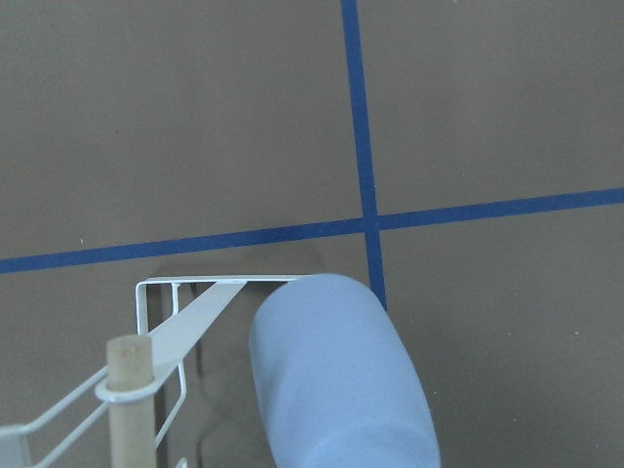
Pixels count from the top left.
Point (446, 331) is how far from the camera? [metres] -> 0.315 metres
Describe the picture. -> A smooth, rounded pale blue object and a white wire rack with a beige peg are seen close up above a grey surface marked with crossing blue lines.
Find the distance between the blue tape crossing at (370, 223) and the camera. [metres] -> 0.310 metres
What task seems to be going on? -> Possibly handling an item near a rack
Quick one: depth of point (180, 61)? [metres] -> 0.306 metres
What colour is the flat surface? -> The flat surface is grey.
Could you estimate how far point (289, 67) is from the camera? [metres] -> 0.303 metres
